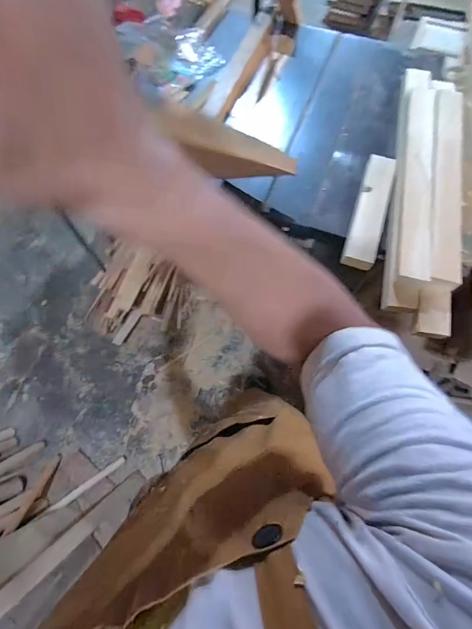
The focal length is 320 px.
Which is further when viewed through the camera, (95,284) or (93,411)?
(95,284)

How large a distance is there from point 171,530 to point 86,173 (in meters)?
0.280

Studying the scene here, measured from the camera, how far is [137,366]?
1.496m

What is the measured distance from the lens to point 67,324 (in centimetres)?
157.2

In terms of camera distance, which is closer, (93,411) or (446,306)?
(446,306)

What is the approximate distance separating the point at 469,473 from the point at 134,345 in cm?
148.0

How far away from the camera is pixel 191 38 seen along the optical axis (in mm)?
976

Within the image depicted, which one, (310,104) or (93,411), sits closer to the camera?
(310,104)

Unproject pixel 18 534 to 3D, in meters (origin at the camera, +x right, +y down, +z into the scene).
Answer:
(-0.781, 0.792, 1.132)

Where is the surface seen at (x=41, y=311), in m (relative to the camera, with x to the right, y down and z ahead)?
(-0.976, -0.012, 1.610)

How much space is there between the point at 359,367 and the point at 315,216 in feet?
1.970

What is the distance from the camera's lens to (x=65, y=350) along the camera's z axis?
5.043ft

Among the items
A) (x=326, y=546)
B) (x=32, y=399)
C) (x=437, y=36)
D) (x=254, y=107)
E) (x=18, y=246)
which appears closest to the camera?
(x=326, y=546)

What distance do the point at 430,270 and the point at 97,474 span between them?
1398 mm

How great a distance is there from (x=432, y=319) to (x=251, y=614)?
0.620 m

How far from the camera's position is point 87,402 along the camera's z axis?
1.447 metres

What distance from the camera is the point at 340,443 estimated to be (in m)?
0.201

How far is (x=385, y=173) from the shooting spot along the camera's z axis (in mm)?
764

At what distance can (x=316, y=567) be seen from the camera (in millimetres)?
162

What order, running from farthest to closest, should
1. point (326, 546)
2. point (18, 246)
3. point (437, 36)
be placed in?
1. point (18, 246)
2. point (437, 36)
3. point (326, 546)

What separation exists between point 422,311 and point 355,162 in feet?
1.445

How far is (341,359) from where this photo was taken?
236 mm

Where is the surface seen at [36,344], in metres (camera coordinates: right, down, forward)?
(-0.962, 0.146, 1.544)
